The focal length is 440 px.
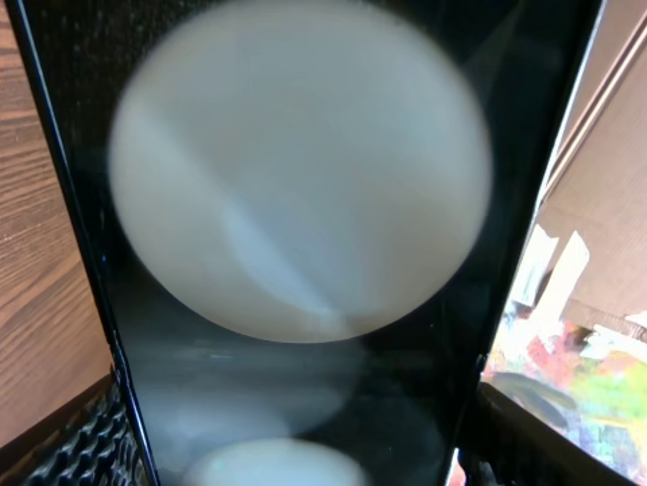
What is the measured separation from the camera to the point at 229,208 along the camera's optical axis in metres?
0.067

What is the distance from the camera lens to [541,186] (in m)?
0.069

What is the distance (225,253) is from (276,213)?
1.1cm

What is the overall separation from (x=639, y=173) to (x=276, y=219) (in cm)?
91.7

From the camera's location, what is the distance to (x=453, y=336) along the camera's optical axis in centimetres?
8.2

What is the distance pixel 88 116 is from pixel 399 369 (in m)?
0.068

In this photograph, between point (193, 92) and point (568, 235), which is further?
point (568, 235)

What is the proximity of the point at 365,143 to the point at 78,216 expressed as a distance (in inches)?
1.78

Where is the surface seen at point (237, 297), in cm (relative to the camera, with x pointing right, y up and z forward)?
(-1.5, -0.9, 7.5)

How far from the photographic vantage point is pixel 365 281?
0.246ft

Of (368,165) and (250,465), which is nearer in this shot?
(368,165)

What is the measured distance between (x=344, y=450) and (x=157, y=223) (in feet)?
0.211

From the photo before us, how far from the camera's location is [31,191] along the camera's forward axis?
206 mm

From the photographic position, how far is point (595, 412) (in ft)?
3.413

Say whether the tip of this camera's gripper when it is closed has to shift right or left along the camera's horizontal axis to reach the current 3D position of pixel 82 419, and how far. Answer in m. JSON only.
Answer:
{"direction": "left", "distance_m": 0.035}

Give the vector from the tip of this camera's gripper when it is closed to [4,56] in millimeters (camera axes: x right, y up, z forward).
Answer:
(-121, 108, 71)

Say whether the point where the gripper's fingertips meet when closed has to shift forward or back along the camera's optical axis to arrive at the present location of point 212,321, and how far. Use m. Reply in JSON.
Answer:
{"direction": "back", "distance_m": 0.018}

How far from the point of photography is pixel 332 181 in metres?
0.067

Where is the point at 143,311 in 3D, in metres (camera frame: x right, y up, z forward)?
(-0.031, -0.012, 0.075)

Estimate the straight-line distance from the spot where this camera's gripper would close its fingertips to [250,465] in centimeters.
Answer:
1.9

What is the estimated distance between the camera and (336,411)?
0.090 meters

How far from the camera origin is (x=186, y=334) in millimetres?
78

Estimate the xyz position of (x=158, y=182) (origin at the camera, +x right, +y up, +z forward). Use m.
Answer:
(-0.025, 0.009, 0.065)

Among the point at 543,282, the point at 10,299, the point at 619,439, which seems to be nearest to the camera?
the point at 10,299

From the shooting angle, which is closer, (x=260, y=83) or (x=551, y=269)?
(x=260, y=83)

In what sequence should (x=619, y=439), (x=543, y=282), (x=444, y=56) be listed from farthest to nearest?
1. (x=619, y=439)
2. (x=543, y=282)
3. (x=444, y=56)
